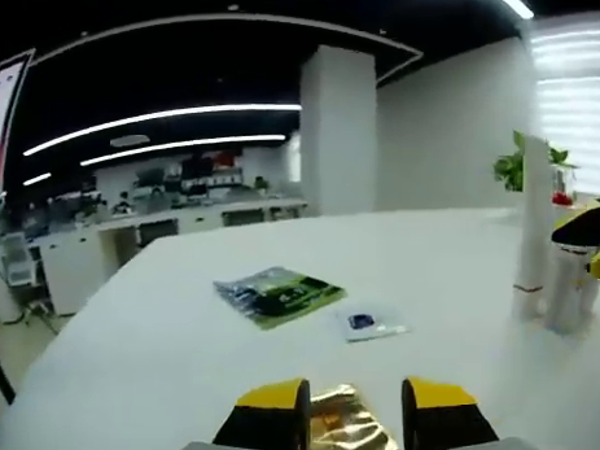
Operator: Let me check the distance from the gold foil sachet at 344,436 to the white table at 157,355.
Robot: 7.4 inches
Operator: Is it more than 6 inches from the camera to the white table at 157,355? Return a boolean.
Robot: true
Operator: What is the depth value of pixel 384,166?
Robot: 157.5 inches
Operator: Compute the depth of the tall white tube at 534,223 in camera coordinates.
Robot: 7.4 inches
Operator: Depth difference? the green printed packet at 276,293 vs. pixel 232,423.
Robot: 10.8 inches
